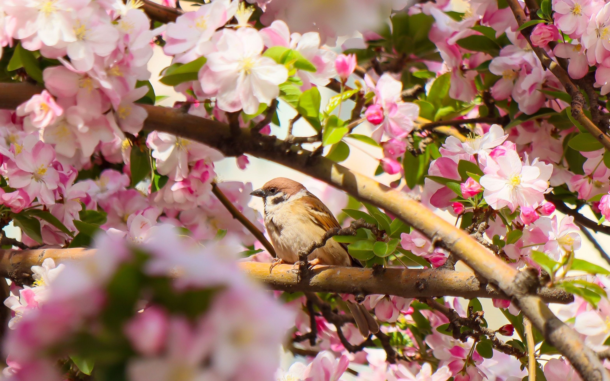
**Question:** Judging by depth only, is the point at (277, 316) nearer to the viewer than the tree branch near (242, 219)?
**Answer:** Yes

**Question:** Is the point at (162, 202) more distant from the camera than 25 cm?
**Answer:** Yes

**Question:** depth from camera for the point at (579, 60)
(Unit: centimetres)
**Answer:** 41.4

**Question:** Depth reading at the point at (532, 109)? (Unit: centimetres)
**Answer:** 44.1

**Question:** The tree branch near (242, 219) is how far from the point at (532, 109)? (Unit: centimetres)
**Answer:** 20.1

